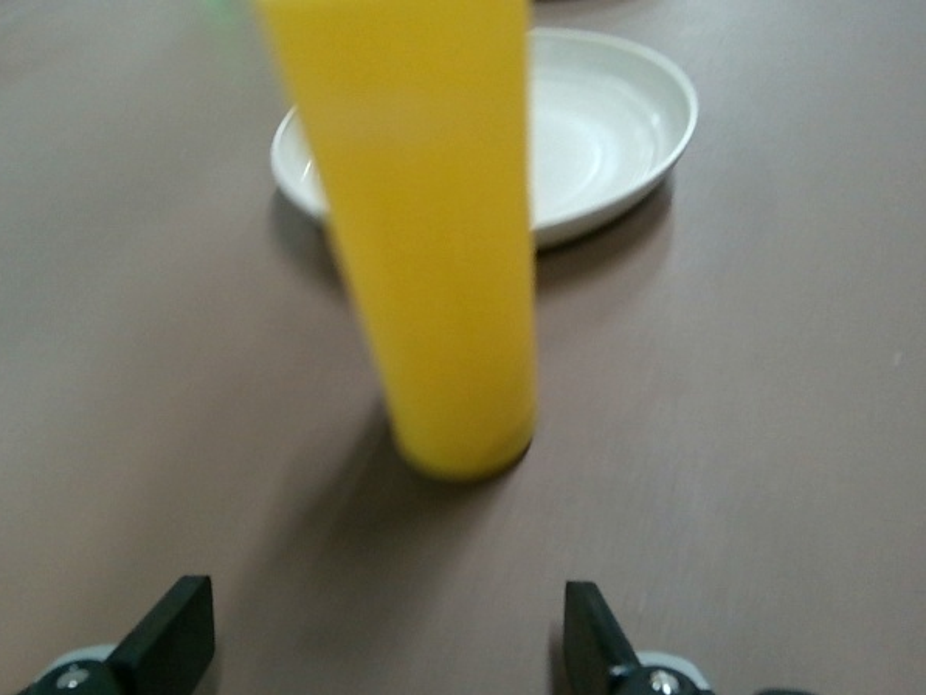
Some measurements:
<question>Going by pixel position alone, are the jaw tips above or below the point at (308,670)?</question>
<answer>above</answer>
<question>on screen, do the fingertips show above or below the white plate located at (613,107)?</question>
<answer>below</answer>
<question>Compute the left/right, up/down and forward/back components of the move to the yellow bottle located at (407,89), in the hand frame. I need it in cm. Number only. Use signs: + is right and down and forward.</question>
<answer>(+0.6, -11.2, -5.7)</answer>
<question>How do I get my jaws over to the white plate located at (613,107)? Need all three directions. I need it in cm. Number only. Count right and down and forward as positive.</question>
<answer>(+10.4, -17.9, +16.2)</answer>
